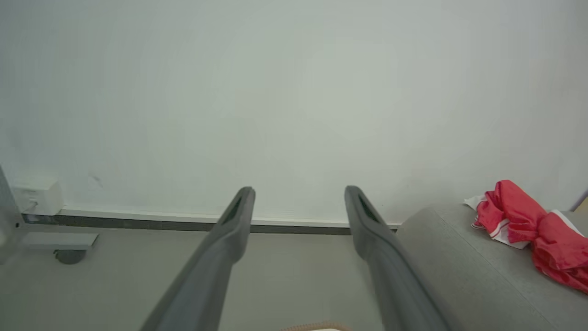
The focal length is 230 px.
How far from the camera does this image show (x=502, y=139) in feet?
2.748

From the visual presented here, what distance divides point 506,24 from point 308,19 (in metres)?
0.594

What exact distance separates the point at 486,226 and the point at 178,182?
0.814 metres

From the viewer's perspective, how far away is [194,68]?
0.534 meters

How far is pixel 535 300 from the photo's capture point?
1.259 ft

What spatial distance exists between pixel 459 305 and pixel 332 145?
0.510m

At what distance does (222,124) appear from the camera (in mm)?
614

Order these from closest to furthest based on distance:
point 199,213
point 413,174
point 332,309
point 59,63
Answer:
1. point 59,63
2. point 332,309
3. point 199,213
4. point 413,174

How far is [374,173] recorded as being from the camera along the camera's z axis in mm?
803

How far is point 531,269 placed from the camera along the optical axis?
1.412 feet

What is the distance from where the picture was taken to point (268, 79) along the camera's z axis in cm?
58.0

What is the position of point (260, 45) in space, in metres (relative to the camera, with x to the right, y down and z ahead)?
(-0.080, -0.313, 0.538)

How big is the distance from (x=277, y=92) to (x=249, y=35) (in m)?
0.146

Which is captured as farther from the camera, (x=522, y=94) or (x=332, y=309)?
(x=522, y=94)

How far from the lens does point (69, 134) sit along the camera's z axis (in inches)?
21.61

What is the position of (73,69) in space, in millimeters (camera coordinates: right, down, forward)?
(-503, -242, 484)

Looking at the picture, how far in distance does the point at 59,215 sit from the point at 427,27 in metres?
1.171

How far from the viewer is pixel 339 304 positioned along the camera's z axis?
66.6 cm

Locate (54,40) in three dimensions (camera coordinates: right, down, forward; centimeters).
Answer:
(-52.0, -29.3, 44.9)

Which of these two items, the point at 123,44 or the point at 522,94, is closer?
the point at 123,44

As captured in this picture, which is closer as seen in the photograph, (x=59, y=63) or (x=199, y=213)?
(x=59, y=63)

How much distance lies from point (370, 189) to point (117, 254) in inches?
33.05

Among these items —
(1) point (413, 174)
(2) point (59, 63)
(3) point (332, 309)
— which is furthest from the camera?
(1) point (413, 174)
